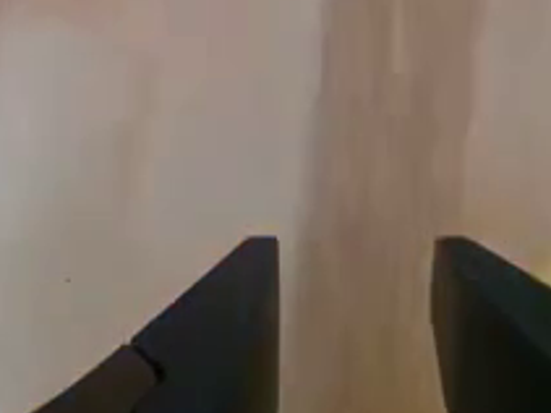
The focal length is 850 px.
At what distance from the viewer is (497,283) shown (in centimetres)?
9.1

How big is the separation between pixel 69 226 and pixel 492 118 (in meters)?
0.127

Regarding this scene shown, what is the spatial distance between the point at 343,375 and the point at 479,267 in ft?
0.504

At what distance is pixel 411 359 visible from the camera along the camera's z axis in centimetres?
24.8

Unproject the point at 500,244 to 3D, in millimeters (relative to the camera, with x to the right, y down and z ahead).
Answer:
(67, 11, 253)

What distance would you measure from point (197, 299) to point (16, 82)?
162 mm

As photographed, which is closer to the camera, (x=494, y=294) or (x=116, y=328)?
(x=494, y=294)

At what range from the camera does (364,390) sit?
0.246 meters

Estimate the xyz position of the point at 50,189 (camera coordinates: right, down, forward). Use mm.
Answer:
(-61, -5, 231)

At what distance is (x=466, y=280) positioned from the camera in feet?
0.304

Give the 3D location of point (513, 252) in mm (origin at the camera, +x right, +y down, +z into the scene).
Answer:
(71, 13, 254)

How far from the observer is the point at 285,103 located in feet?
0.796

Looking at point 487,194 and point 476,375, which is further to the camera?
point 487,194

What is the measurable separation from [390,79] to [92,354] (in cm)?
11.4

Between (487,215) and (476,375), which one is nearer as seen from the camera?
(476,375)

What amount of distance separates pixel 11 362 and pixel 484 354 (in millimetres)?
170

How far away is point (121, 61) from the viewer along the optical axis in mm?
234

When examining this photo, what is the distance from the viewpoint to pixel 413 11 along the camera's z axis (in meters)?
0.250

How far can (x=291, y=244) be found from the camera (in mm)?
242

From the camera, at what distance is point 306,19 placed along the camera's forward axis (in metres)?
0.244

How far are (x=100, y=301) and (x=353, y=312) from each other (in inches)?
2.80
